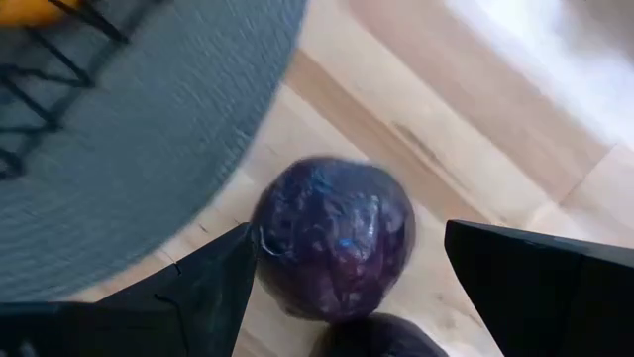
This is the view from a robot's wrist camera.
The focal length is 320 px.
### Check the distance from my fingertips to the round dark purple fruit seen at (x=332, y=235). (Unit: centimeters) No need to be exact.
I'd put it at 1 centimeter.

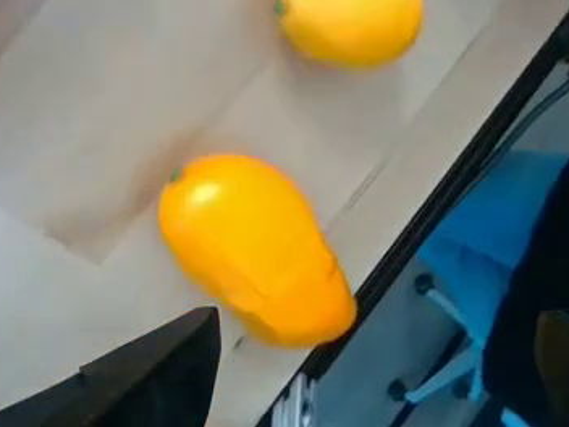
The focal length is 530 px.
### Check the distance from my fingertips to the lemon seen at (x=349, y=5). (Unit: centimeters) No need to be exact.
I'd put it at 14 centimeters.

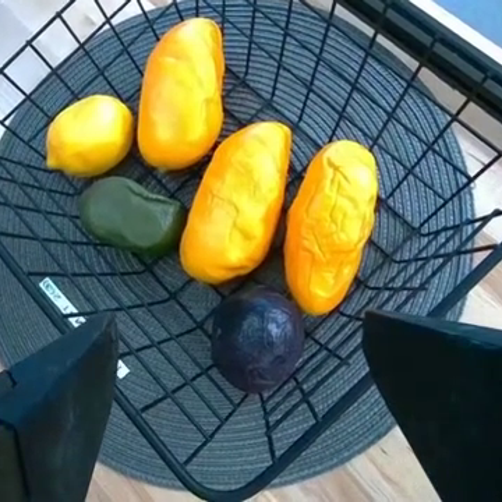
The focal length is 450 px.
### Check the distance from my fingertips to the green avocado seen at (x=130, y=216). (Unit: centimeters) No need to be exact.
I'd put it at 20 centimeters.

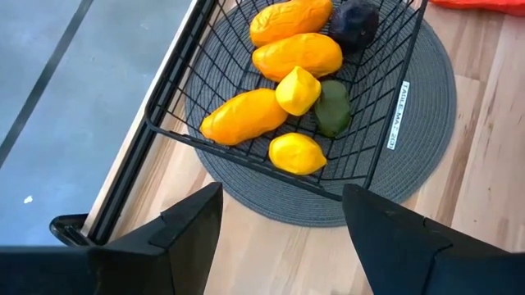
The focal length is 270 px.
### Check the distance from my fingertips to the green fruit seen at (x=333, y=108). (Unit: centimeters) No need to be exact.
I'd put it at 22 centimeters.

